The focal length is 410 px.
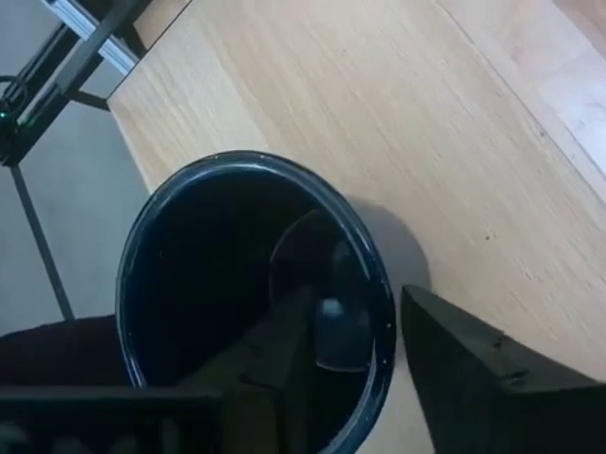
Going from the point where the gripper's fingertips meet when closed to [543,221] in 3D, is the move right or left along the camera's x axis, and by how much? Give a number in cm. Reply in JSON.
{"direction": "right", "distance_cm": 8.4}

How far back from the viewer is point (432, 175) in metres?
0.18

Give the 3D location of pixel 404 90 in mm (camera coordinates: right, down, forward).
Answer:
(48, -65, 191)

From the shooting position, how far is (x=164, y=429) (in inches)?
1.41

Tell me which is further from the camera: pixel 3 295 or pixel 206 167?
pixel 3 295

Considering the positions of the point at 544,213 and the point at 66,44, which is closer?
the point at 544,213

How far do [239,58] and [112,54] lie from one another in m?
0.29

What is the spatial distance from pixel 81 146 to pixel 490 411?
5.792 feet

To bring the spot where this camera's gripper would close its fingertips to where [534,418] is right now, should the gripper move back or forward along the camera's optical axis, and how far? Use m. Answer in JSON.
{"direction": "back", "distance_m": 0.057}

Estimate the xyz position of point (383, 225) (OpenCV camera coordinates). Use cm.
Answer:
(3.8, -0.1, 19.4)

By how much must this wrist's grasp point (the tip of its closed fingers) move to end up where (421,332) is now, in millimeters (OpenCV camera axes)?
(12, 5, -17)

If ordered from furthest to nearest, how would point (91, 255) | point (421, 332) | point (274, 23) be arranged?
point (91, 255), point (274, 23), point (421, 332)

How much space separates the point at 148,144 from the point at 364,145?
0.477 feet

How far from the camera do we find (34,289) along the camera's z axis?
1.68 m

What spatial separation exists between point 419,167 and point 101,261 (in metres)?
1.55

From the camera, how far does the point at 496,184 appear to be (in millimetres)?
171

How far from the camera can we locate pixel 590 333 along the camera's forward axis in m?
0.15

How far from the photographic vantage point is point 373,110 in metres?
0.20

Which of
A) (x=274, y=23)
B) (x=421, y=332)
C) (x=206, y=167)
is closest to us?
(x=421, y=332)

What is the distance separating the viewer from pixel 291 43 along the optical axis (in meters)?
0.22

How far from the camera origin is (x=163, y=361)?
137mm

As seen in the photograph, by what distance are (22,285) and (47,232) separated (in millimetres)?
274

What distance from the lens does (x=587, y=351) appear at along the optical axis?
0.15 m

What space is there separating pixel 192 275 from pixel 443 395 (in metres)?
0.10

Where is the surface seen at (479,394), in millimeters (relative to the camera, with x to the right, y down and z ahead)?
(29, 28, 66)

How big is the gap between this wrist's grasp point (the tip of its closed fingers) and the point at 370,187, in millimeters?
98
